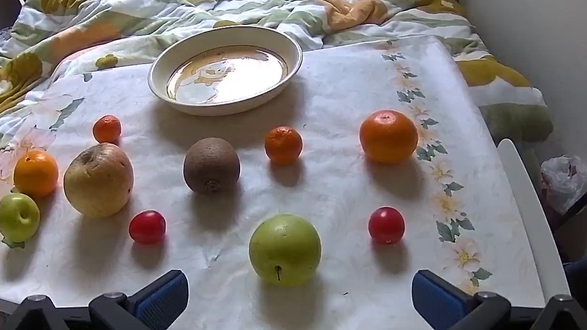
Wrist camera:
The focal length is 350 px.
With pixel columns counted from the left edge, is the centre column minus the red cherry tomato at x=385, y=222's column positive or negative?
Negative
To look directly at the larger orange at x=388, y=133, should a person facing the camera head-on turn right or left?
Left
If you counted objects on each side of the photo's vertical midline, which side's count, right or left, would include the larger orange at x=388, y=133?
Right
